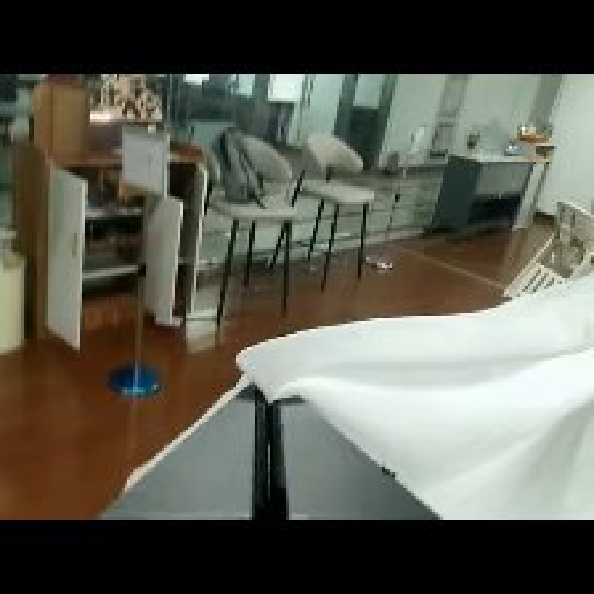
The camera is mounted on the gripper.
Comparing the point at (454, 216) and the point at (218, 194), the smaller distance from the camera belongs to the point at (218, 194).
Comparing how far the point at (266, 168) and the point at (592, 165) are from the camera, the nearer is the point at (266, 168).
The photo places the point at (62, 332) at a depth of 2.56 m.
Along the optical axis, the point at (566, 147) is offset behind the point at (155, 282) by 2.58 m.
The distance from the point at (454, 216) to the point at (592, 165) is 1.32 m.
